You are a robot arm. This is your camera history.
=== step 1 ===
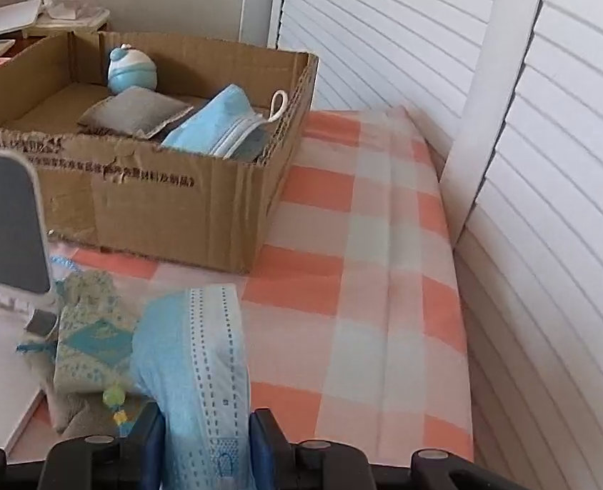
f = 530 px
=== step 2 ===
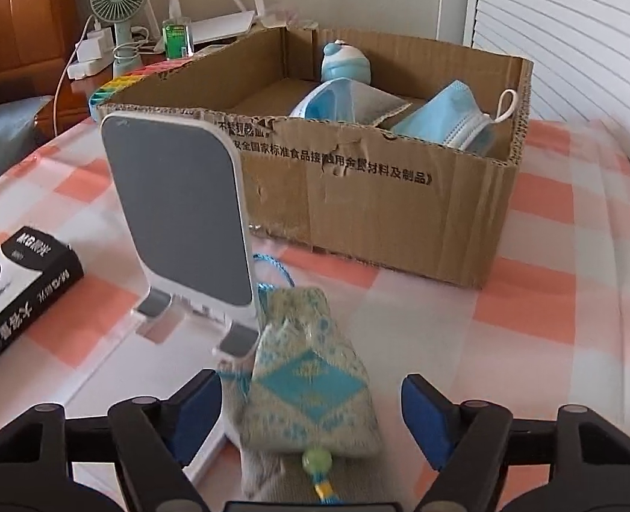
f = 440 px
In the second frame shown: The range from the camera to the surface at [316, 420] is 14 cm.
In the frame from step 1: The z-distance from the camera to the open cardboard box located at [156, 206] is 29 cm.
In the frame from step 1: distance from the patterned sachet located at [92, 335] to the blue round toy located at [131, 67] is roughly 30 cm
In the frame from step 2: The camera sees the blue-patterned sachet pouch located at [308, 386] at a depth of 15 cm.
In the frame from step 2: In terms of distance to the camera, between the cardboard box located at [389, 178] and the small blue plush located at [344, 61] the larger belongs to the small blue plush.
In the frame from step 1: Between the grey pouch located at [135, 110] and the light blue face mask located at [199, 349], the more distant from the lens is the grey pouch.
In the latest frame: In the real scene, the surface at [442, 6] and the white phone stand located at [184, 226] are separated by 96 cm, point to point.
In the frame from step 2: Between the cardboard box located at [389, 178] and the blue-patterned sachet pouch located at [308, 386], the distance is 10 cm.
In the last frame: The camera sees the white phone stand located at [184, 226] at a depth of 16 cm.
